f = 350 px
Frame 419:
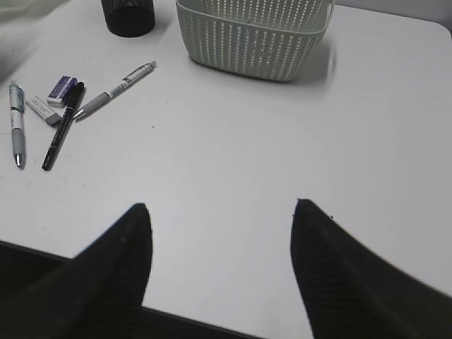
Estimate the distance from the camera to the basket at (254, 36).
17.0 inches
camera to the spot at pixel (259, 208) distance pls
14.6 inches
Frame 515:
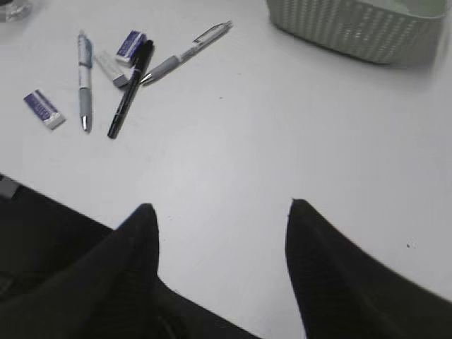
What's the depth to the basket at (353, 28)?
14.8 inches
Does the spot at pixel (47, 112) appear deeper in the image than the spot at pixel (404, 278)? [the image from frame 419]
yes
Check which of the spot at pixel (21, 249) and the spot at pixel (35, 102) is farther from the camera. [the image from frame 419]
the spot at pixel (35, 102)
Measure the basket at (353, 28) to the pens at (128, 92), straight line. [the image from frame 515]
10.1 inches
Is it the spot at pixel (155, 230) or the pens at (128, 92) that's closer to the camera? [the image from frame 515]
the spot at pixel (155, 230)
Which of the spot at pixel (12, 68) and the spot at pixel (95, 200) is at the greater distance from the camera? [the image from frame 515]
the spot at pixel (12, 68)
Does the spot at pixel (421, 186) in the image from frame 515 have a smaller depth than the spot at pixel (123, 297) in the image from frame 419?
no
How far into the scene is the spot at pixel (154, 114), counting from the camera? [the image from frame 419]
17.5 inches
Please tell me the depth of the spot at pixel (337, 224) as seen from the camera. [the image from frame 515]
13.3 inches
